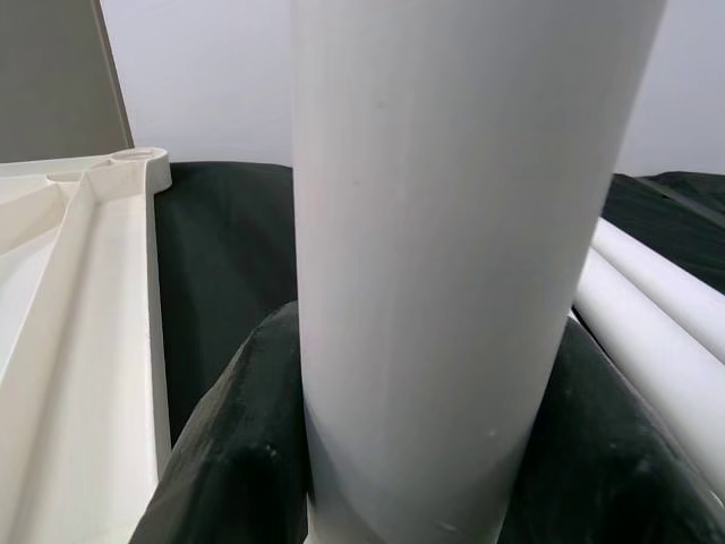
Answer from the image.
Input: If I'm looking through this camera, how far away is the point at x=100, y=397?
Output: The depth is 204mm.
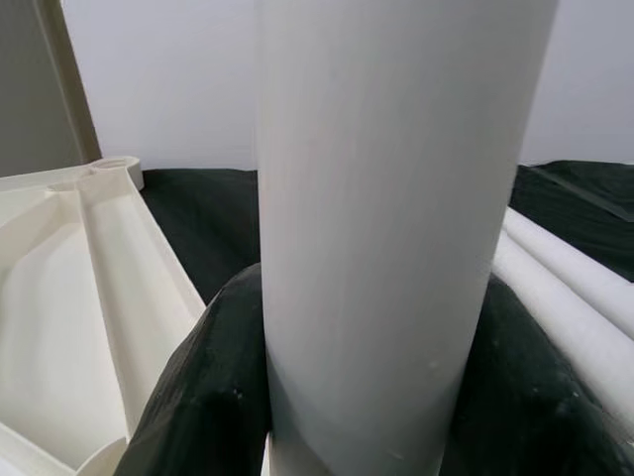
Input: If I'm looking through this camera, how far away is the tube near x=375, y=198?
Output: The depth is 51mm.
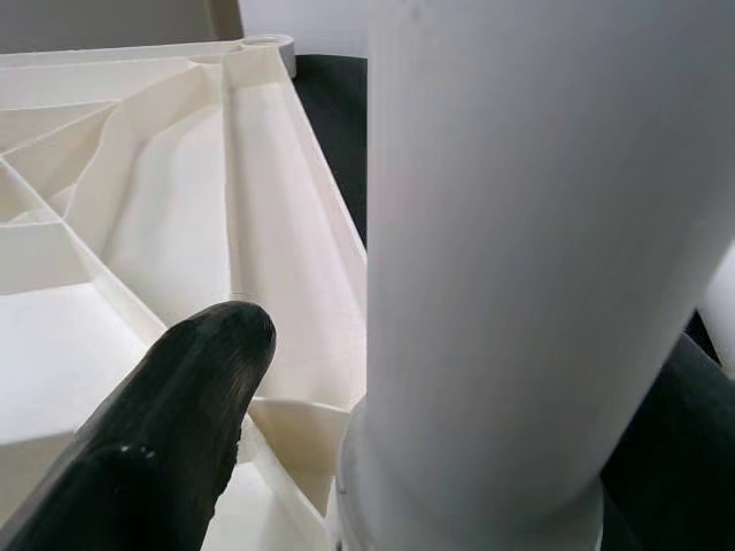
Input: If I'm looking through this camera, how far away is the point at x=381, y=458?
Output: The depth is 65mm.
